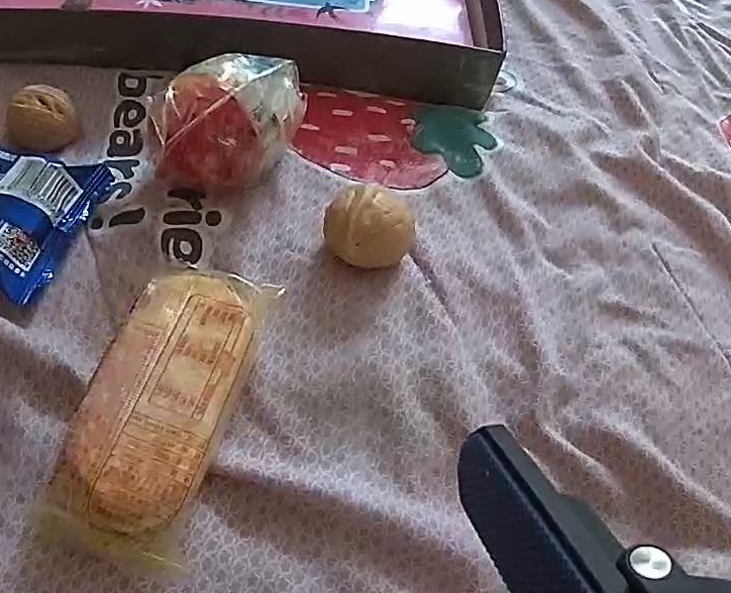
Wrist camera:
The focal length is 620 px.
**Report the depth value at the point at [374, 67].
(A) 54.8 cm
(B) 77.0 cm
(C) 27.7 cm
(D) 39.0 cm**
C

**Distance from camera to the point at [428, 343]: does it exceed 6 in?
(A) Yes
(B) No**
A

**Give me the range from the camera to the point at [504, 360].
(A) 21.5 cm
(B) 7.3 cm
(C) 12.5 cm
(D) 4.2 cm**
A

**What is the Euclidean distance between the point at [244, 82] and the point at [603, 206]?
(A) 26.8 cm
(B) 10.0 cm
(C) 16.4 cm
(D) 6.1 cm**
C

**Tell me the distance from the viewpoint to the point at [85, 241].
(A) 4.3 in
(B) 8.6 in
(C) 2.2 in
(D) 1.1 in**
B

